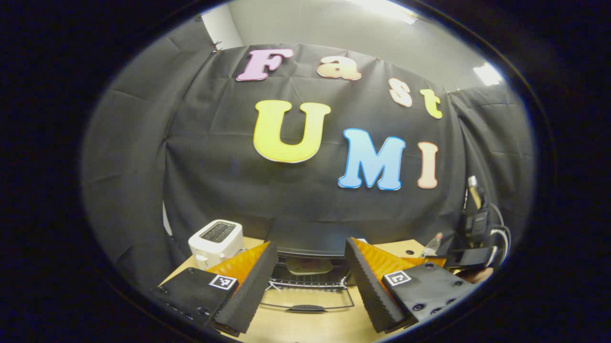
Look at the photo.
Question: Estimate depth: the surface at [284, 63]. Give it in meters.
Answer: 0.64 meters

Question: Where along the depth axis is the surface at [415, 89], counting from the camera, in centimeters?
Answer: 66 centimeters

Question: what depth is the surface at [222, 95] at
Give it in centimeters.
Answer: 62 centimeters

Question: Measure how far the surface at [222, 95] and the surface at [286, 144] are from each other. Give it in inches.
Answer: 19 inches

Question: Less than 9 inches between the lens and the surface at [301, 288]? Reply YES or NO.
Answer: NO

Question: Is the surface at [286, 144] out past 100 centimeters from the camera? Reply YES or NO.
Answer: NO

